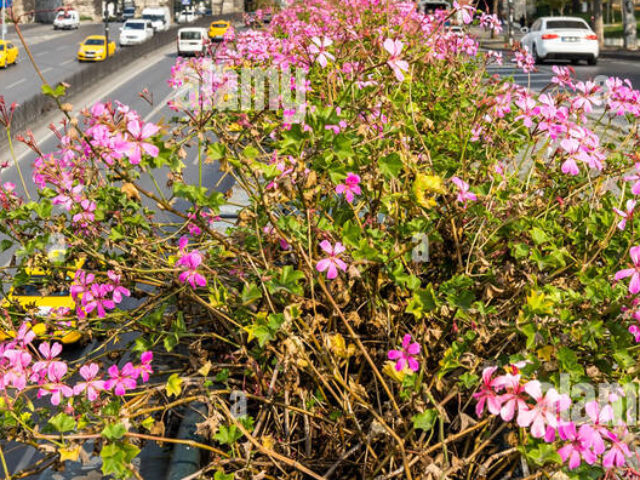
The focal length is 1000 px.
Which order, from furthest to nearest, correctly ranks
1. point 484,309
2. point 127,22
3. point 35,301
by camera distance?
point 127,22
point 35,301
point 484,309

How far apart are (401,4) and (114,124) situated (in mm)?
4971

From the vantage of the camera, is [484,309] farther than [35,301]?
No

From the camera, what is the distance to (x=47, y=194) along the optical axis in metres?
3.92

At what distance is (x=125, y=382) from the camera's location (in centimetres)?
320

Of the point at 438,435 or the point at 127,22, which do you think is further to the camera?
the point at 127,22

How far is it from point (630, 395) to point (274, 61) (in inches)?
105

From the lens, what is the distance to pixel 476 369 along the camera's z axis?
10.4 ft

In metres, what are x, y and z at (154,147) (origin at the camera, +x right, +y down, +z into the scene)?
(-0.59, -0.33, 3.55)

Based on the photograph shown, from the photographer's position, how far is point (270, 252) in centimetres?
352

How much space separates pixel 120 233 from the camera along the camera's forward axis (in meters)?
3.62

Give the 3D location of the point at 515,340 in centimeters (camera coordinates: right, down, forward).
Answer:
(61, 31, 326)

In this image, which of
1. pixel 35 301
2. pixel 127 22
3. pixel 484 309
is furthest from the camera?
pixel 127 22

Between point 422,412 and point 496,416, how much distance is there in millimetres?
398

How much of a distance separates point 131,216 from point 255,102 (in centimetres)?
120

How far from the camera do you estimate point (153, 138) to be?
3.74 m

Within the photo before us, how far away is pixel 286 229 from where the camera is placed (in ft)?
10.8

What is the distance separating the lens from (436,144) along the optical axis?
3.71 m

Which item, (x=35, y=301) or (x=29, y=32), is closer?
(x=35, y=301)

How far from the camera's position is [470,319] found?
306 cm

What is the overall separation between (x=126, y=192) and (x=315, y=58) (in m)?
1.23

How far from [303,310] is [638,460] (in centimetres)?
110

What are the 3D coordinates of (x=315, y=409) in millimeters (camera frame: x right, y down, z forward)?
(-19, 539, 3305)
